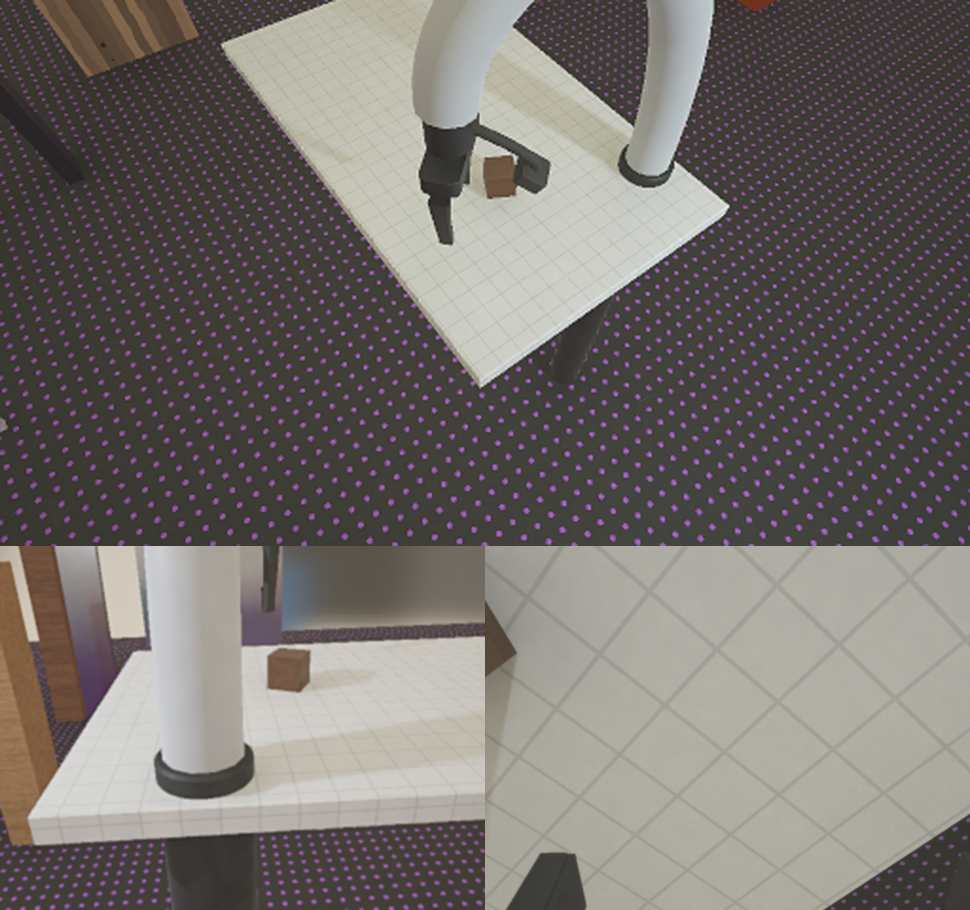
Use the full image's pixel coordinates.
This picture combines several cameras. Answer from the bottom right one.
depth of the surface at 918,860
approximately 57 inches
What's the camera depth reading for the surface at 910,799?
approximately 8 inches
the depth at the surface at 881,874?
approximately 58 inches
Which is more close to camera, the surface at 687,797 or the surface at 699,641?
the surface at 699,641
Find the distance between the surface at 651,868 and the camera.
approximately 9 inches
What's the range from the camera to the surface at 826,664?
approximately 7 inches
